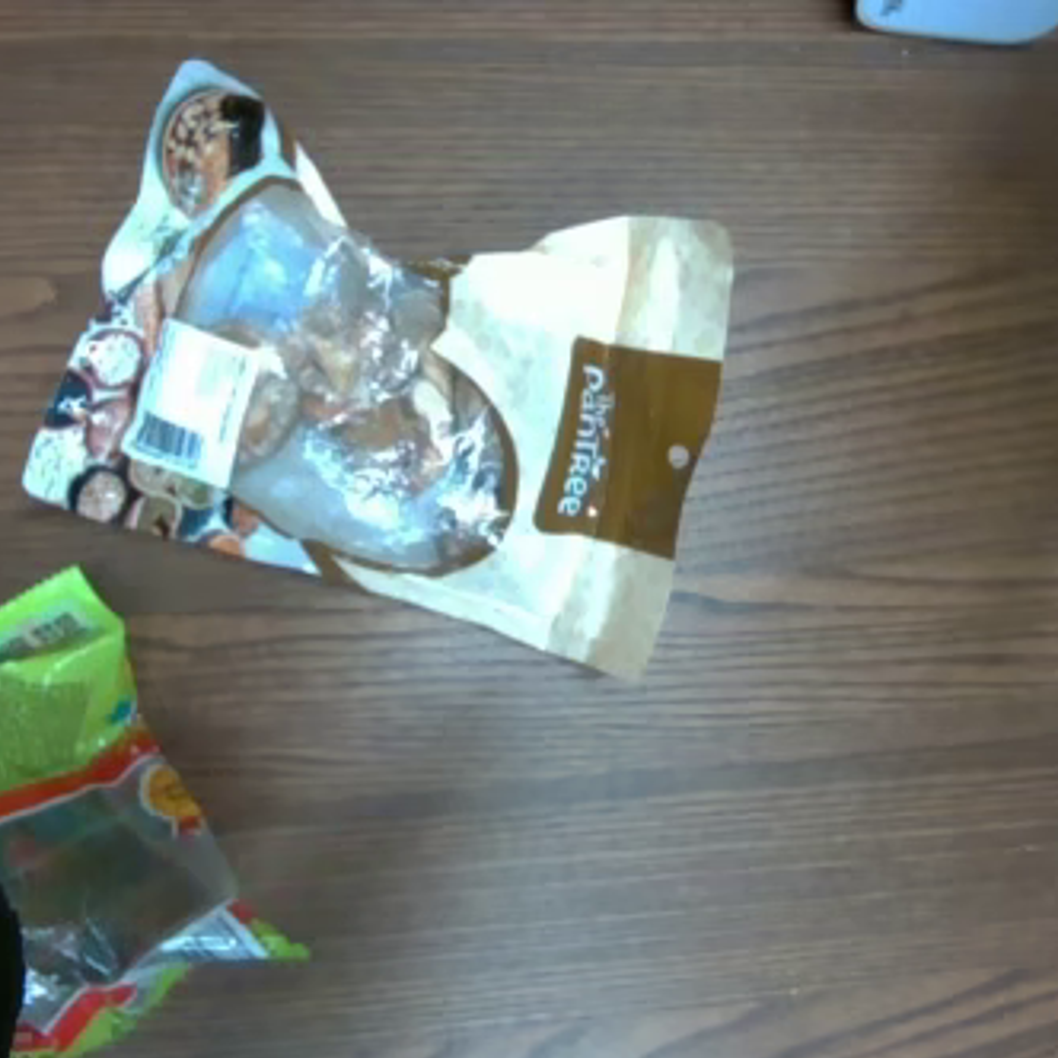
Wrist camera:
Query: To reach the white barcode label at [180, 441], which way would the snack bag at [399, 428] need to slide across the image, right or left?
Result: Left.
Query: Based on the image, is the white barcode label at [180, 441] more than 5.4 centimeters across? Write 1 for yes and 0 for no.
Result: 0
